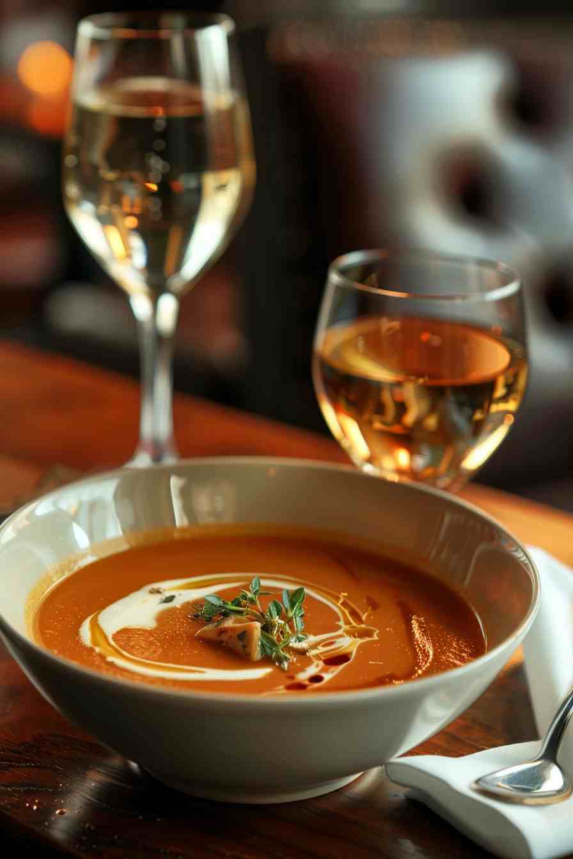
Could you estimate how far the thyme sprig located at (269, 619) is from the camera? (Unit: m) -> About 0.559 m
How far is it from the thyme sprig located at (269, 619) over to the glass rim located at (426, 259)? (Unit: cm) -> About 21.2 cm
